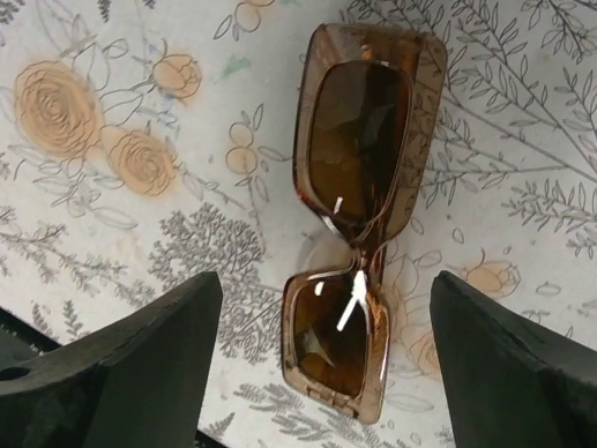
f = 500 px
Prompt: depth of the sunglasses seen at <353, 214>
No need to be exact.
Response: 154 millimetres

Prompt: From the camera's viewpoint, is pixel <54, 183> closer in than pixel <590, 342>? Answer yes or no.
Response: no

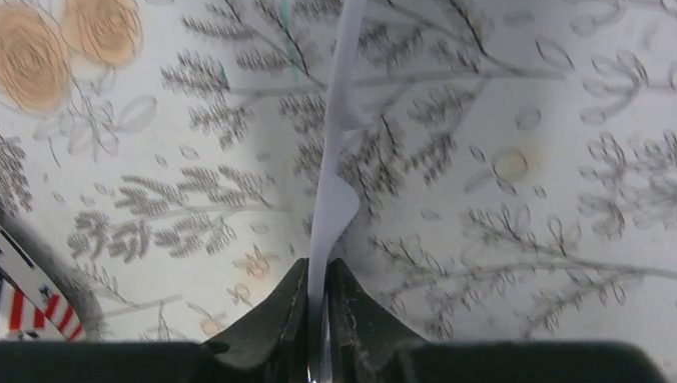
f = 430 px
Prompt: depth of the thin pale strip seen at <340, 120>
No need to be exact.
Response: 135 millimetres

